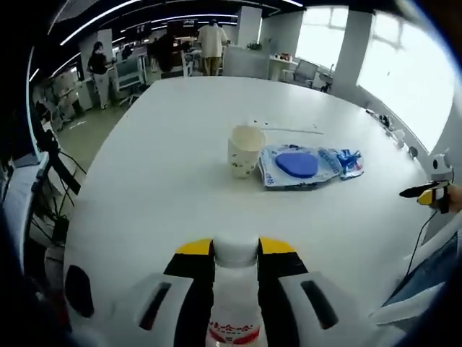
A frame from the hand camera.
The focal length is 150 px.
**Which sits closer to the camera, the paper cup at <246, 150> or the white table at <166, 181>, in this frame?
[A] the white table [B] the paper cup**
B

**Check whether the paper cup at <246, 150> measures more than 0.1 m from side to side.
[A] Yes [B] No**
B

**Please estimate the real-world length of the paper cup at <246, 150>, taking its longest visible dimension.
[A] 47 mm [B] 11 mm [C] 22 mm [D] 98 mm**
D

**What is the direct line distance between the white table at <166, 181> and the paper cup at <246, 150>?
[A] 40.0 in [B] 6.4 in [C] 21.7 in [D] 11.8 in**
B

